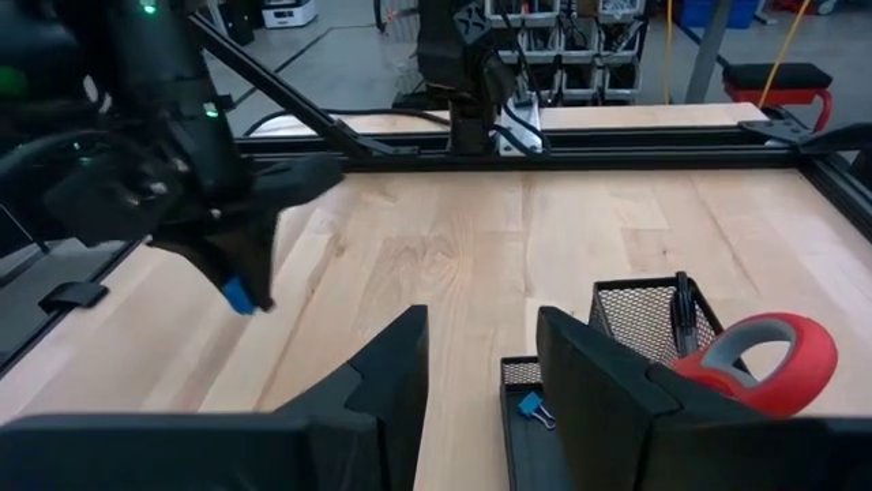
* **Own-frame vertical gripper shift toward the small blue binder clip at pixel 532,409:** Down.
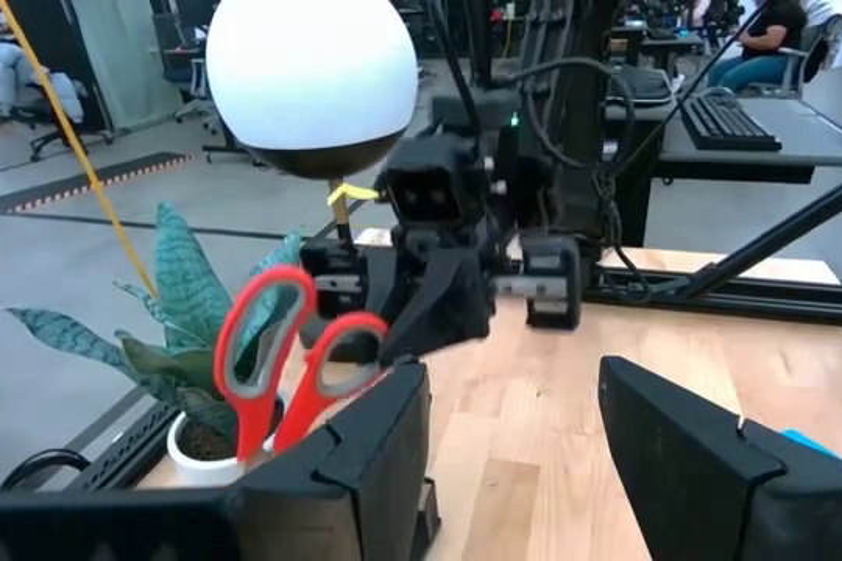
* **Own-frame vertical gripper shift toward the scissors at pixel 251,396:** Down.
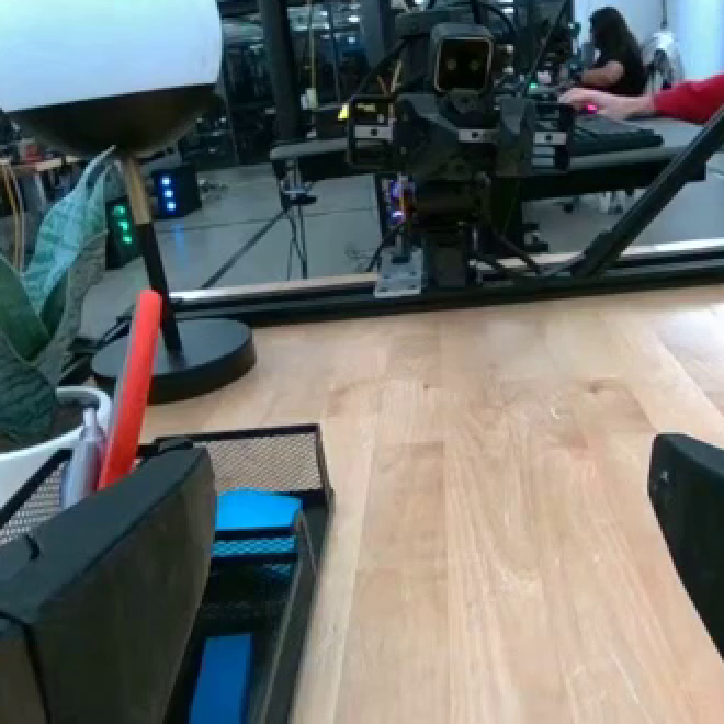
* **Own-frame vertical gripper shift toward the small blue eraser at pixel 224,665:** Down.
